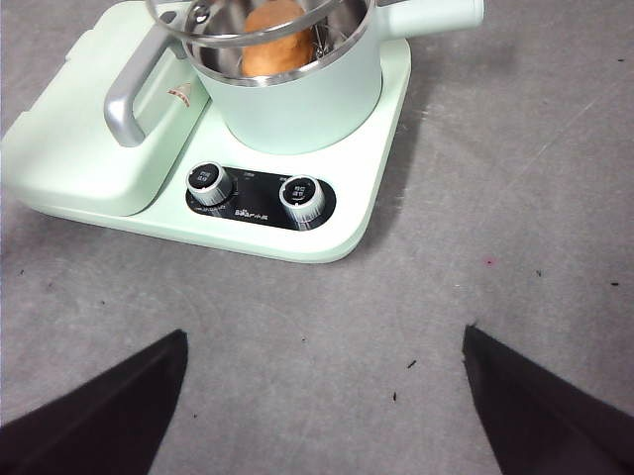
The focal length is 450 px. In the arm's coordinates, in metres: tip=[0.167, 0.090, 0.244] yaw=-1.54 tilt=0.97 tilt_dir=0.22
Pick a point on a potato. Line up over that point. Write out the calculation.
Potato: at (281, 43)
Where the gripper would land: (410, 455)
Gap right in the picture: about -0.058 m
Gap up in the picture: about 0.266 m
Picture right, in the arm's axes = (cos(yaw), sin(yaw)) = (cos(-1.54), sin(-1.54)) = (0.031, -1.000)
Picture up, in the arm's axes = (-sin(yaw), cos(yaw)) = (1.000, 0.031)
Move = gap right * picture right + gap up * picture up = -0.058 * (0.031, -1.000) + 0.266 * (1.000, 0.031) = (0.264, 0.066) m
New position = tip + move = (0.167, 0.090) + (0.264, 0.066) = (0.431, 0.156) m
Length of the move = sqrt(0.264^2 + 0.066^2) = 0.272 m
Lined up to begin with (within 0.02 m)? 0.272 >= 0.02, so no
